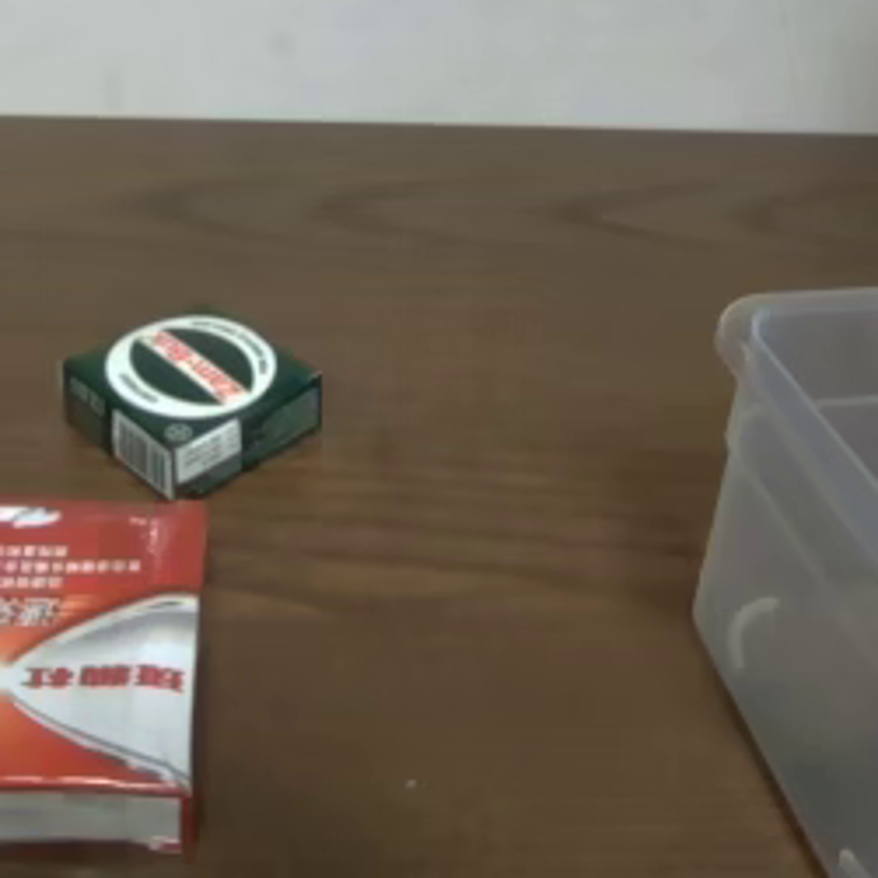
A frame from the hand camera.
the dark green Zam-Buk box width (cm): 6.8
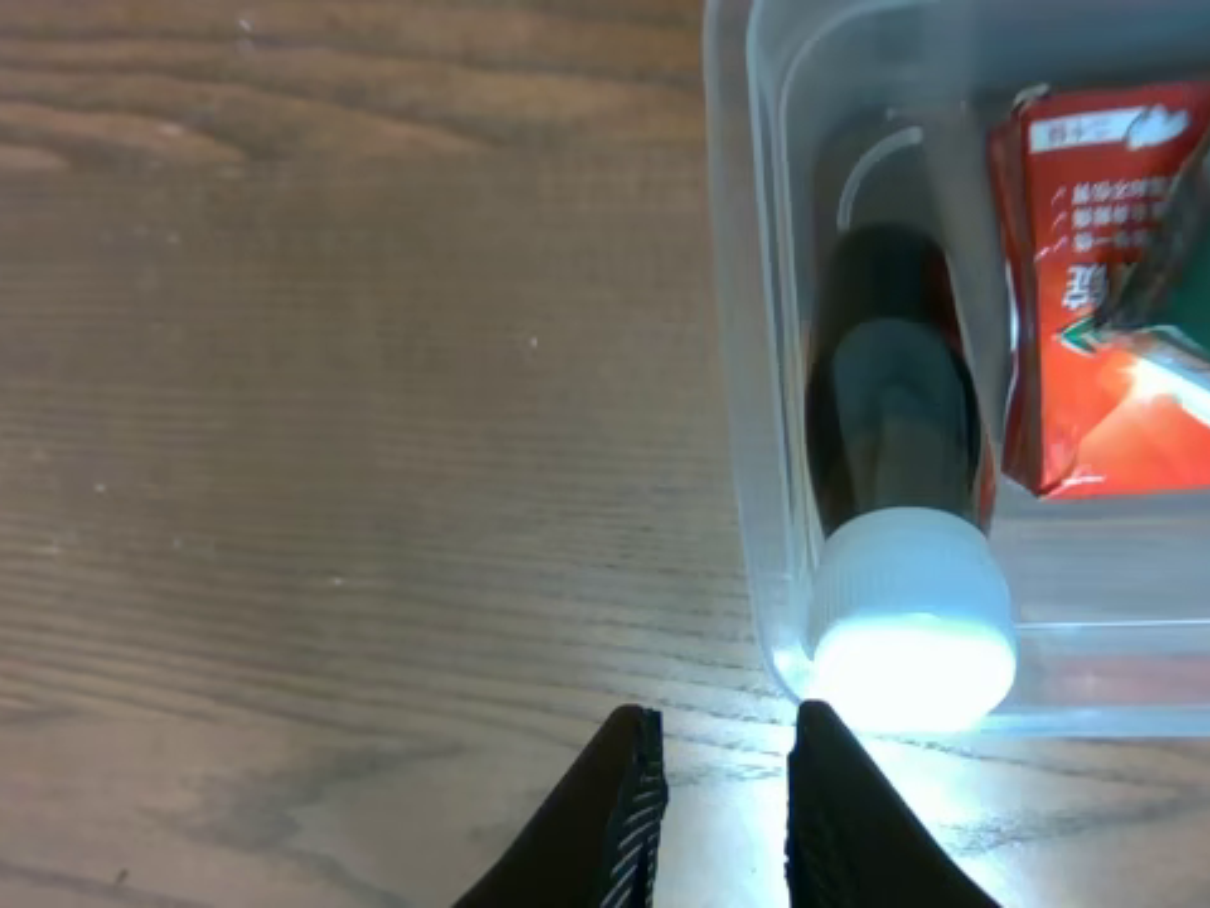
the white round cap at (913, 639) width (cm): 2.9
